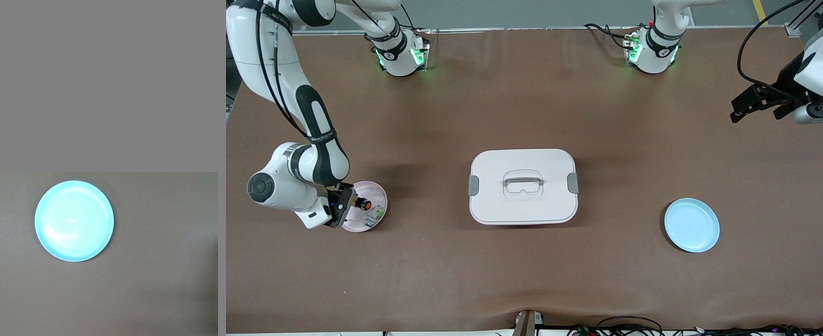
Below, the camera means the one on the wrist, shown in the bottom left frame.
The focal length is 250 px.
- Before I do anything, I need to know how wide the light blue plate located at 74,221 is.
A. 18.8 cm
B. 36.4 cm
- A
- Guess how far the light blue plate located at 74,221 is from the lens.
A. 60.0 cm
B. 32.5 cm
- A
